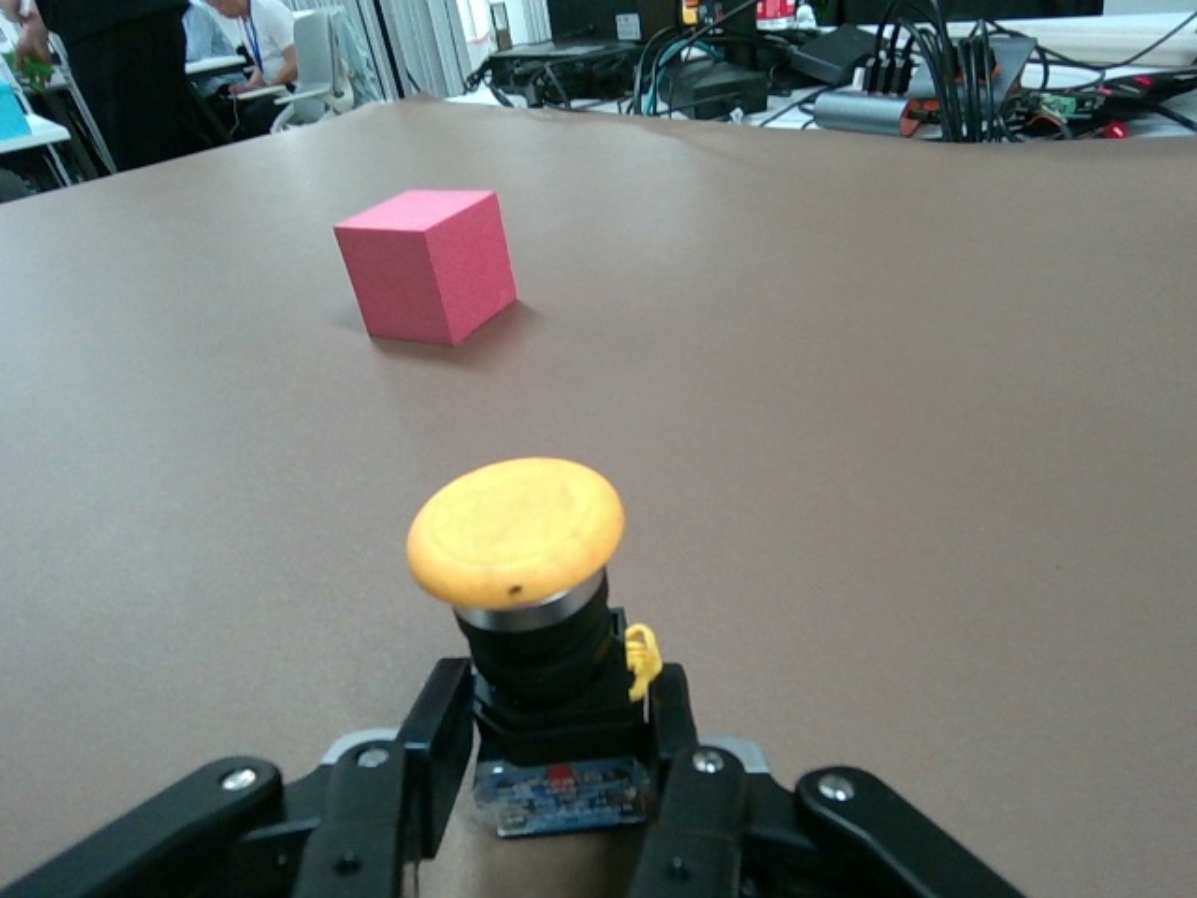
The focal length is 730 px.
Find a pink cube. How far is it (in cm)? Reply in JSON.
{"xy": [425, 257], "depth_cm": 33.6}
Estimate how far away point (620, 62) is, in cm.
96.1
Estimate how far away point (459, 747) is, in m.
0.14
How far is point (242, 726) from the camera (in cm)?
18.8
